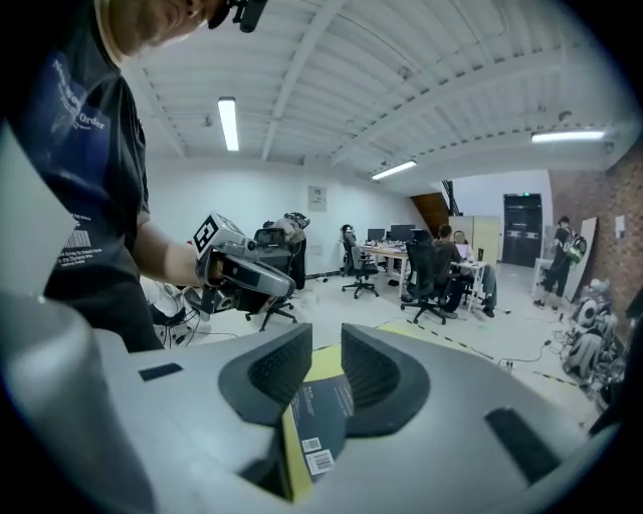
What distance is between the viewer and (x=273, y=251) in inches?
58.68

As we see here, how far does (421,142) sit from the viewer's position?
229.6 cm

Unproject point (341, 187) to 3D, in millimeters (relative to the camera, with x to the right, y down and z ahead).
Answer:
(462, -1685, 3736)

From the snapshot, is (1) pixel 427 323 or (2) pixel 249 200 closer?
(1) pixel 427 323

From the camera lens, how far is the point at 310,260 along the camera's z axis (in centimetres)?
356.6

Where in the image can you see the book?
(318, 417)

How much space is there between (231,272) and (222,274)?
0.066 feet

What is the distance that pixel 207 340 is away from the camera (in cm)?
127.6

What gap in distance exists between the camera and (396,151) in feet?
9.241

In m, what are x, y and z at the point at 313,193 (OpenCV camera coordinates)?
(-0.215, -1.385, 3.418)

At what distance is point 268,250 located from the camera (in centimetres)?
145.6

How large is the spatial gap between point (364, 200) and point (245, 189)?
306.4cm

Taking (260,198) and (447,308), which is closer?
(447,308)

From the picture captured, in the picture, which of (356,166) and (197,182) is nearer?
(197,182)

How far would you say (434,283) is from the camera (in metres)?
1.547

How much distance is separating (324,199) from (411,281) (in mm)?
2669

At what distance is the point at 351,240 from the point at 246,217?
86.60 inches

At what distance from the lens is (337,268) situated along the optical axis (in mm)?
3921
